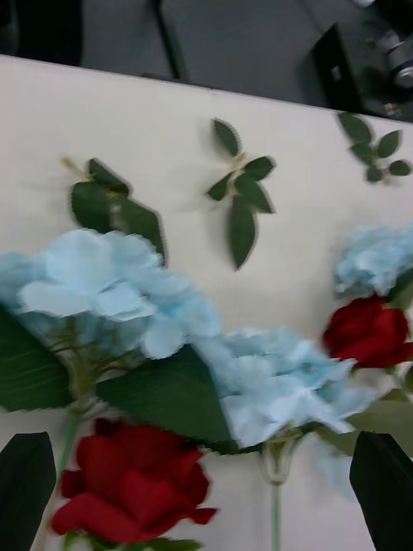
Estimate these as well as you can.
The picture puts the red flower at column 129, row 486 at a depth of 7 inches.
Checking the surface at column 214, row 238 against the surface at column 295, row 89, the farther from the camera turns out to be the surface at column 295, row 89.
The surface at column 200, row 213 has a depth from the camera of 13 inches.
From the camera, the surface at column 371, row 178 is more distant than the surface at column 365, row 238 by 3 inches.
